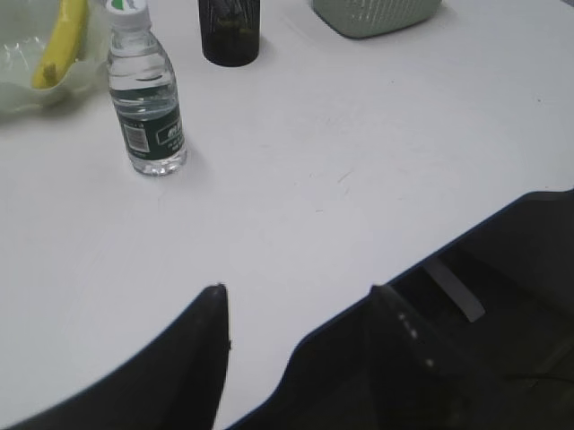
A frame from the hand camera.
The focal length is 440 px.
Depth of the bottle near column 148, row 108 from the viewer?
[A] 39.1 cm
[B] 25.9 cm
A
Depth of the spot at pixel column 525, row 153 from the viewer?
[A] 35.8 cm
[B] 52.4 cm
B
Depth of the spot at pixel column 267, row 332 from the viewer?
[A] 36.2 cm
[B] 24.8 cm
A
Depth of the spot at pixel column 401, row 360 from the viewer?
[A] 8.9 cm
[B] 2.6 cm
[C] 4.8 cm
A
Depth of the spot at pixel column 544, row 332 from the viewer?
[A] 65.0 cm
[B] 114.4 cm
B
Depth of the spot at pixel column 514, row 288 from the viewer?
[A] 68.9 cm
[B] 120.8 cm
B
